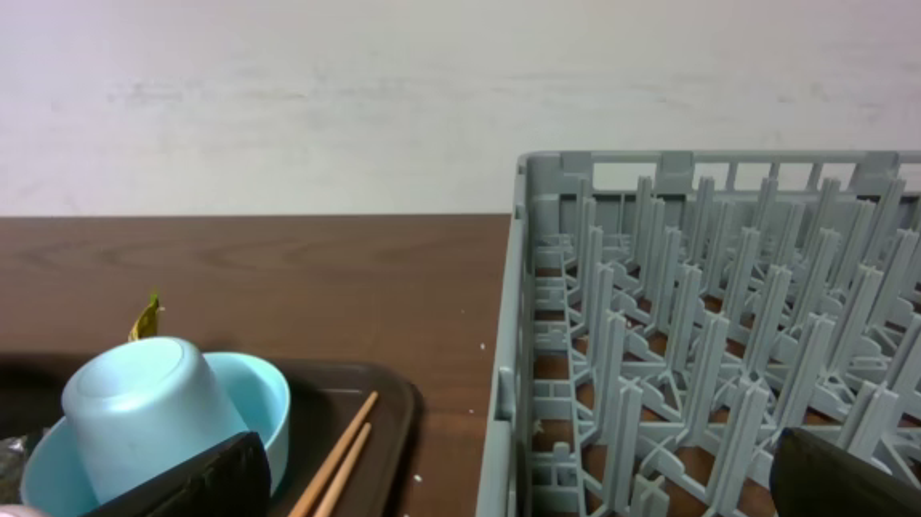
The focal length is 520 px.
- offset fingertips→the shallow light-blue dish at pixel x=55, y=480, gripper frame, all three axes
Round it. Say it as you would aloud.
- Left by twenty-two centimetres / down by twelve centimetres / forward by eleven centimetres.
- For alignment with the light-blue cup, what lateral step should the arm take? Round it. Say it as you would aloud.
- Left by seventeen centimetres.
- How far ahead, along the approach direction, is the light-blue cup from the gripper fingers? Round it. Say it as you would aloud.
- Eleven centimetres.
